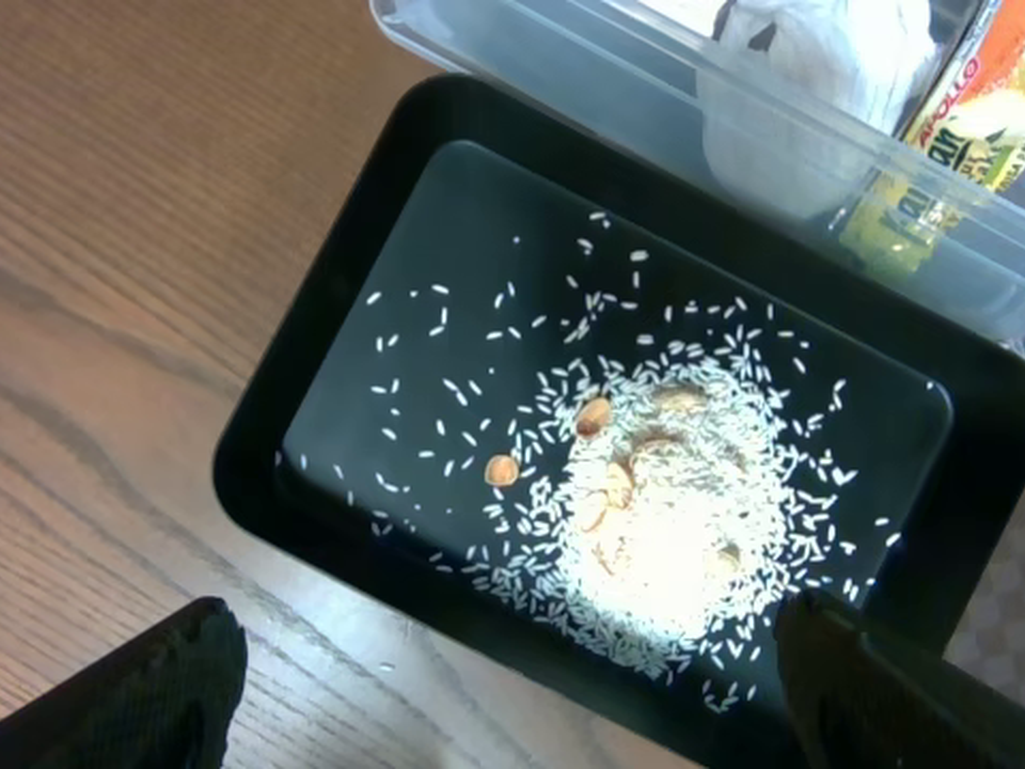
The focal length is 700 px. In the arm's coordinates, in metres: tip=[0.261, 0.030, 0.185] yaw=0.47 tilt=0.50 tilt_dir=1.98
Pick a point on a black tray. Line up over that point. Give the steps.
Black tray: at (485, 182)
Where the gripper would land: (484, 489)
Gap right in the image ≈ -0.001 m
Gap up in the image ≈ 0.128 m
Image right, in the arm's axes = (cos(yaw), sin(yaw)) = (cos(0.47), sin(0.47)) = (0.892, 0.453)
Image up, in the arm's axes = (-sin(yaw), cos(yaw)) = (-0.453, 0.892)
Move = gap right · image right + gap up · image up = -0.001 · (0.892, 0.453) + 0.128 · (-0.453, 0.892) = (-0.059, 0.114) m
Goal = tip + move = (0.261, 0.030) + (-0.059, 0.114) = (0.202, 0.144) m
Distance to move = √((-0.059)² + 0.114²) = 0.128 m
Lined up already (within 0.02 m)? 0.128 ≥ 0.02, so no
